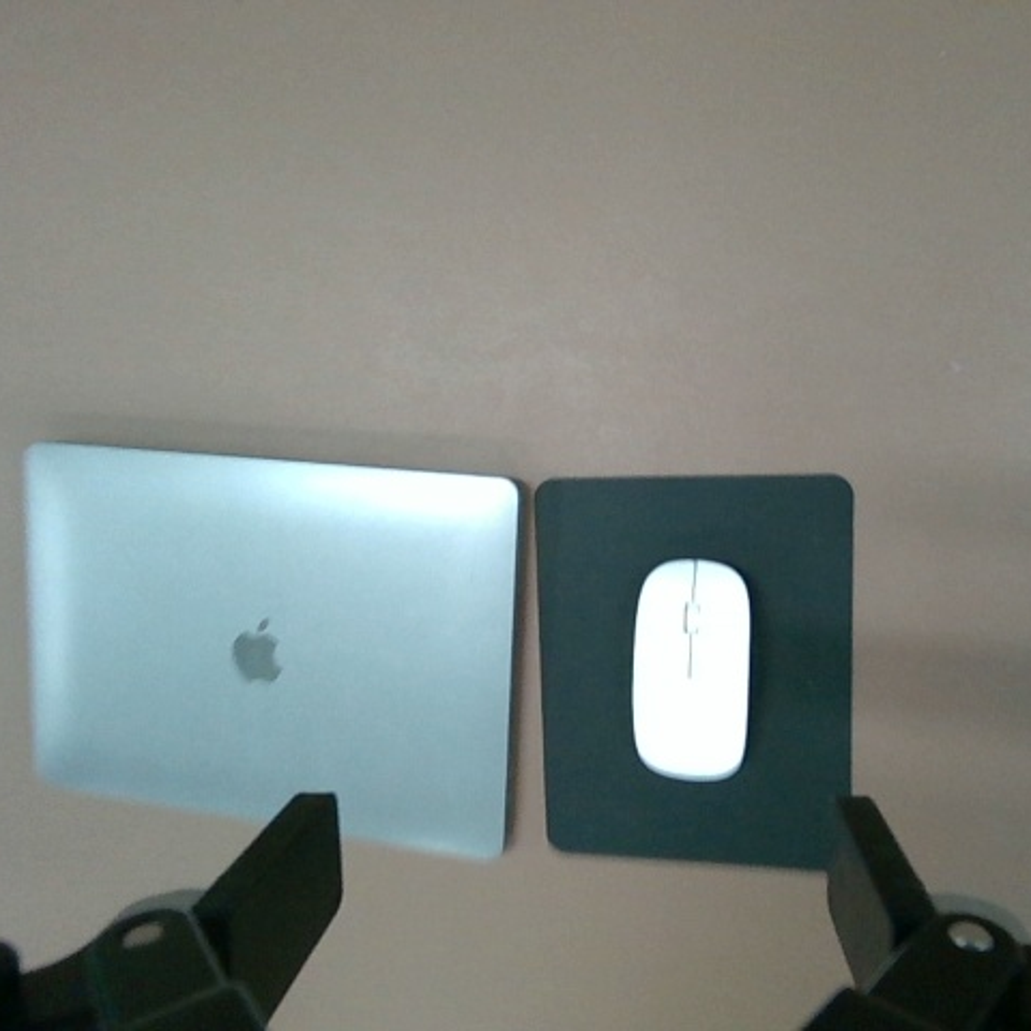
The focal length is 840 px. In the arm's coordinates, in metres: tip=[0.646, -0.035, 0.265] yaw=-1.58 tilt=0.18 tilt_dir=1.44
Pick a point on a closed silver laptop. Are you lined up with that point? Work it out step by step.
Closed silver laptop: pixel (265, 645)
Where the gripper would land: (706, 614)
Gap right in the picture: about -0.252 m
Gap up in the picture: about -0.023 m
Picture right, in the arm's axes = (cos(yaw), sin(yaw)) = (cos(-1.58), sin(-1.58)) = (-0.009, -1.000)
Picture up, in the arm's axes = (-sin(yaw), cos(yaw)) = (1.000, -0.009)
Move = gap right * picture right + gap up * picture up = -0.252 * (-0.009, -1.000) + (-0.023) * (1.000, -0.009) = (-0.021, 0.252) m
Goal = tip + move = (0.646, -0.035) + (-0.021, 0.252) = (0.625, 0.217) m
Length of the move = sqrt((-0.021)^2 + 0.252^2) = 0.253 m
Lined up (within 0.02 m)? 0.253 >= 0.02, so no
